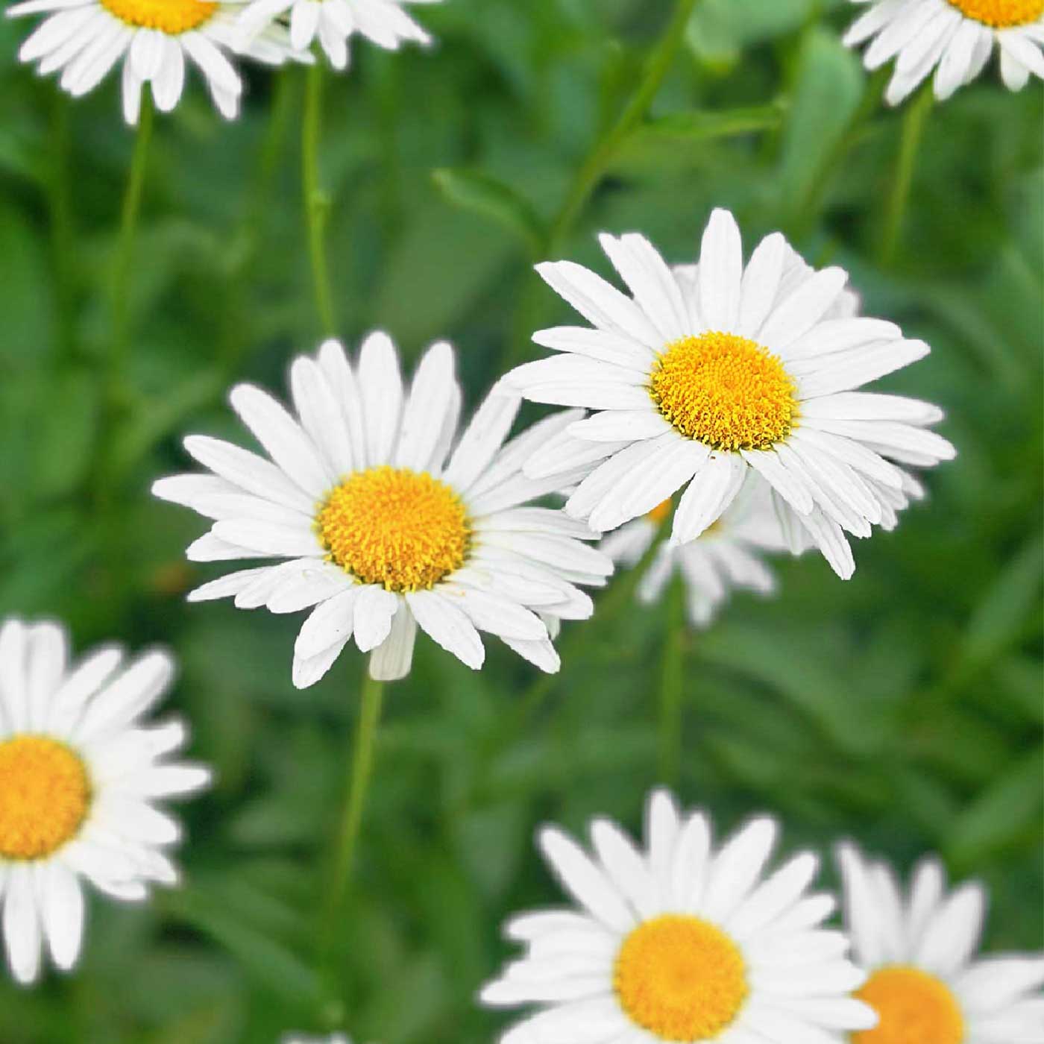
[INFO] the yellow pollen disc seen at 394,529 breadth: 1 inch
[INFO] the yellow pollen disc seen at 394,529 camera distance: 13 inches
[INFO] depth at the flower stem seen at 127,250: 15 inches
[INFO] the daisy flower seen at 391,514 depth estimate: 13 inches
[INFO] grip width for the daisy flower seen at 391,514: 3 inches
